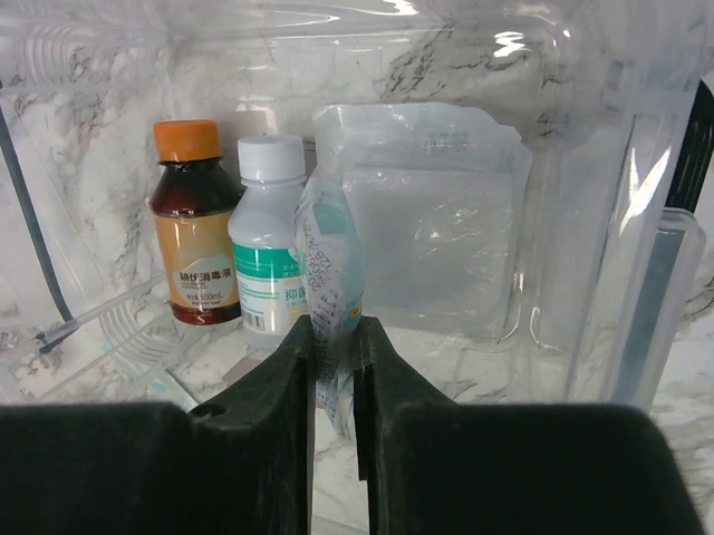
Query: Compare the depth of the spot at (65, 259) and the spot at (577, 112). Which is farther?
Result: The spot at (65, 259).
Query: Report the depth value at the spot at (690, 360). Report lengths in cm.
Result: 19.6cm.
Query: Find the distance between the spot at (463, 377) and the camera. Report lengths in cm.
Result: 23.9cm.
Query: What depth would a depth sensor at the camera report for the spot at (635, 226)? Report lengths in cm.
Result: 18.1cm.
